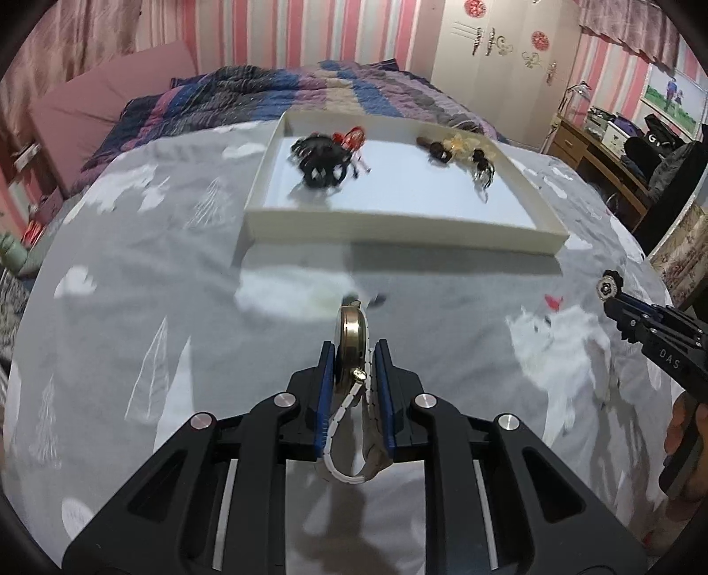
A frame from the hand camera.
1. Let me know the depth of the spot at <322, 254>. Give it in inches. Digits only.
8.5
2. Let me know the depth of the pale bow at pixel <460, 148>. Give it in inches. Digits only.
13.4
3. Let me know the depth of the shallow white tray at pixel <398, 228>. Give it in inches. Digits only.
8.5
4. Let me know the depth of the spot at <294, 286>. Give it in inches. Digits only.
7.7
5. Let me know the depth of the gold wristwatch at pixel <352, 330>. Give it in inches. Digits only.
4.3
6. Let me know the depth of the spot at <411, 350>. Give it in inches. Digits only.
6.9
